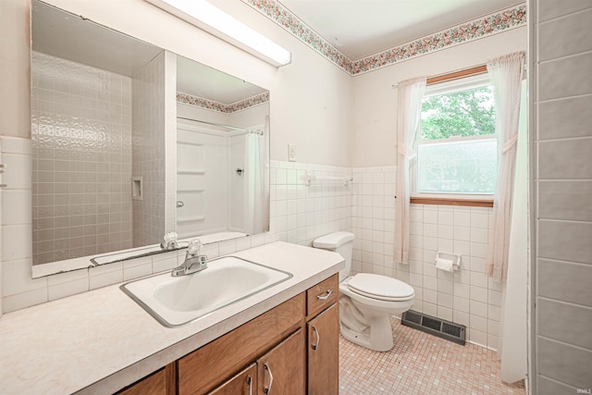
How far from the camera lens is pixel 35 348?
59 centimetres

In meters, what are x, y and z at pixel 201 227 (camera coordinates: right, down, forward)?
(-0.50, 0.16, 1.30)

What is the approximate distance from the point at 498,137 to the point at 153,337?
2.28 m

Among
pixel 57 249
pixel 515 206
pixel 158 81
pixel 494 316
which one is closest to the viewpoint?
pixel 57 249

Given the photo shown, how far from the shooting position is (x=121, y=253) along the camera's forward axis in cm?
102

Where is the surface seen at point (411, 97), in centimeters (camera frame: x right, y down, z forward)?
(98, -85, 210)

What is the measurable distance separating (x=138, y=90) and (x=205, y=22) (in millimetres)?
501

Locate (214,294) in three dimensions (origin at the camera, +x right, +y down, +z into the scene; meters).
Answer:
(-0.38, 0.45, 1.15)

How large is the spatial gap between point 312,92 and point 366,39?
0.69 m

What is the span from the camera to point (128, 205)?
3.44ft

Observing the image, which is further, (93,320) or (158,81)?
(158,81)

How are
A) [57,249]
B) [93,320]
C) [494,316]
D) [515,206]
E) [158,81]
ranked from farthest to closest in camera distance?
[494,316]
[515,206]
[158,81]
[57,249]
[93,320]

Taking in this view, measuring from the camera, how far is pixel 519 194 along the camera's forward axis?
1523 millimetres

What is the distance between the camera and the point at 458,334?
6.36ft

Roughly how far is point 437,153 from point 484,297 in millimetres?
1190

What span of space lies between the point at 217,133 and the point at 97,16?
24.9 inches

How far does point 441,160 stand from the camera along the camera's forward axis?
6.88 feet

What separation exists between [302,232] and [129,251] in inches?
44.9

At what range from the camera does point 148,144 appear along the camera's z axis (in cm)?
110

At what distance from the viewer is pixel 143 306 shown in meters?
0.79

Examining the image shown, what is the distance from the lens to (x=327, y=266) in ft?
3.86

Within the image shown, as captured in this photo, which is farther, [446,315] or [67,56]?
[446,315]

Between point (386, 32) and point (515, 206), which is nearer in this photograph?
point (515, 206)
